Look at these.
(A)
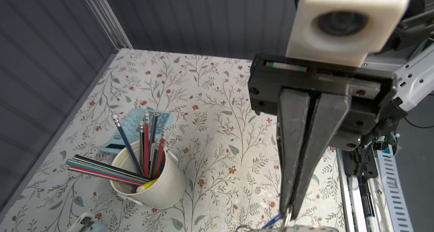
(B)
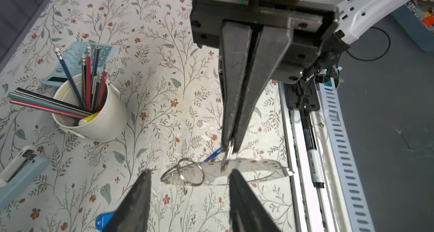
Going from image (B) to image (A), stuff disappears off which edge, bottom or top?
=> bottom
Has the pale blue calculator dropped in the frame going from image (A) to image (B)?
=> no
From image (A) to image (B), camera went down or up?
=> down
